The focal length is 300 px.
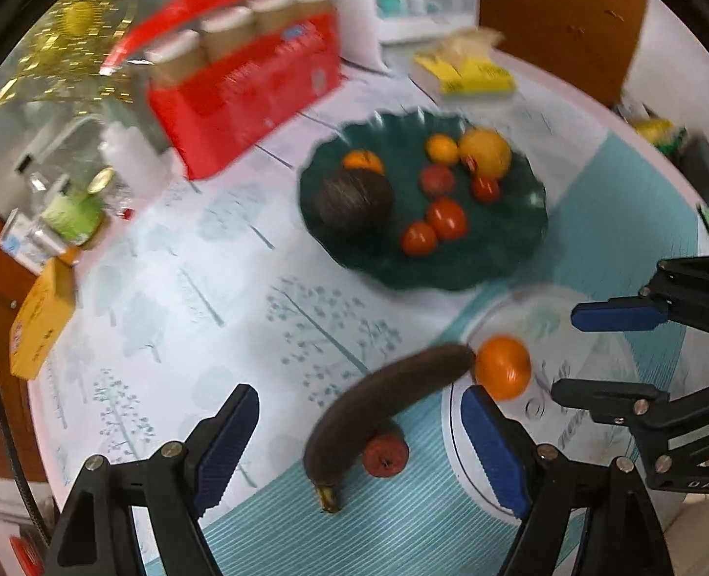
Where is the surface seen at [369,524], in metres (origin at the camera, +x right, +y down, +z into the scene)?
(0.011, 0.166, 0.164)

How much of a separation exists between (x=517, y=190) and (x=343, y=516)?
1.068ft

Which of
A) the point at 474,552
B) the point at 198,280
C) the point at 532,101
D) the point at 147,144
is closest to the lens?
the point at 474,552

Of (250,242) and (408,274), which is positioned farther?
(250,242)

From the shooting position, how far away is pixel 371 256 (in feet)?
0.791

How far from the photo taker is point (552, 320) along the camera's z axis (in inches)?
8.40

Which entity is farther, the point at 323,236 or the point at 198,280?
the point at 198,280

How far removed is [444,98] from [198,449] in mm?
444

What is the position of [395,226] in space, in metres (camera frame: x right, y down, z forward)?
(0.036, -0.055, 0.262)

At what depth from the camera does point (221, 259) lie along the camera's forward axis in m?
0.277

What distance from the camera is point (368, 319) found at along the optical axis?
0.233 m

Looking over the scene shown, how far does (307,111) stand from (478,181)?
274mm

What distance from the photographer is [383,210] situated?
23.2 cm

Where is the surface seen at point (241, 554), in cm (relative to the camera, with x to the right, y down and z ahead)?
(-9.2, 20.9, 15.5)

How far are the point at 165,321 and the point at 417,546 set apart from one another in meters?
0.297

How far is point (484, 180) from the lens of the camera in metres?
0.251

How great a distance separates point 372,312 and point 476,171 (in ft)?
0.559

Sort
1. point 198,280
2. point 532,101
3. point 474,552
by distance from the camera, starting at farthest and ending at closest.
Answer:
1. point 532,101
2. point 198,280
3. point 474,552

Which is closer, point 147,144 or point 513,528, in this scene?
point 513,528

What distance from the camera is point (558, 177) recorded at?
282 mm

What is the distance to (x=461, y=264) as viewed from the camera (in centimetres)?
23.1

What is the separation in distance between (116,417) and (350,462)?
247 millimetres

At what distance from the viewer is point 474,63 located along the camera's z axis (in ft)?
1.033
